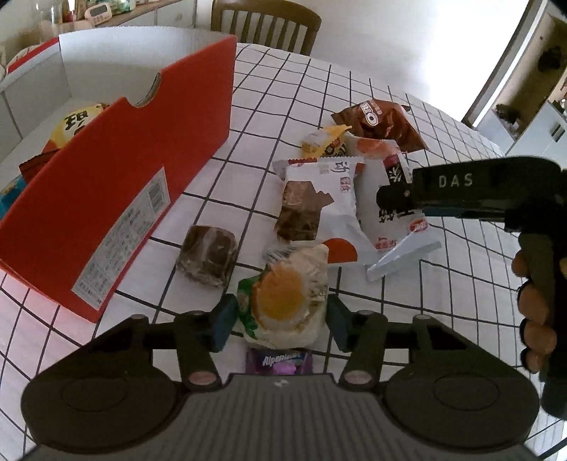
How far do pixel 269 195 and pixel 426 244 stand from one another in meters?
0.132

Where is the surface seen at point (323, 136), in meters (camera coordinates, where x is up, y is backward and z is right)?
(0.087, -0.218, 0.037)

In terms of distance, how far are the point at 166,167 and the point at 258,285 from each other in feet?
0.324

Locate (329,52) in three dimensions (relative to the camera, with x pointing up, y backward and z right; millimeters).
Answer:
(735, -862, 195)

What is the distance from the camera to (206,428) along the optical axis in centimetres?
4.2

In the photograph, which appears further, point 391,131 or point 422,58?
point 422,58

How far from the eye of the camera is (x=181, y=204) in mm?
194

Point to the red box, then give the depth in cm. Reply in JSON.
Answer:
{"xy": [117, 184], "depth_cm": 11.7}

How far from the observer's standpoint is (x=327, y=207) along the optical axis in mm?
168

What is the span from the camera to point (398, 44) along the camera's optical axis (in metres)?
0.760

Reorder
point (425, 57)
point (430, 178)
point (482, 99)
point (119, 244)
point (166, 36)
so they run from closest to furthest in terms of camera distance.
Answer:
point (430, 178) → point (119, 244) → point (166, 36) → point (425, 57) → point (482, 99)

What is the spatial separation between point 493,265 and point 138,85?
434mm

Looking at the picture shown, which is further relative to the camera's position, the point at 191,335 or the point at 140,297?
the point at 140,297

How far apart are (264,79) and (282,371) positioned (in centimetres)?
34.6

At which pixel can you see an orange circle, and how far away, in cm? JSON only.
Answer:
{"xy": [287, 298], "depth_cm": 12.9}

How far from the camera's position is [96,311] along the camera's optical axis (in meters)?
0.131

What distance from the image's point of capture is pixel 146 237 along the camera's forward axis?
0.554ft

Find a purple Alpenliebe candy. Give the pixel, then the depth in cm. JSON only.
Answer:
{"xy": [279, 361], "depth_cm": 14.3}

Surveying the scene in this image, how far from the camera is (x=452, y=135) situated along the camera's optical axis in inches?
14.29

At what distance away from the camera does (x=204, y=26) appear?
804mm

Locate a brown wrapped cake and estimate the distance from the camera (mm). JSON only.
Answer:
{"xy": [207, 256], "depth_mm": 151}

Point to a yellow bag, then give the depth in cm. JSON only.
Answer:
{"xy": [76, 124], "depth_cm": 12.9}
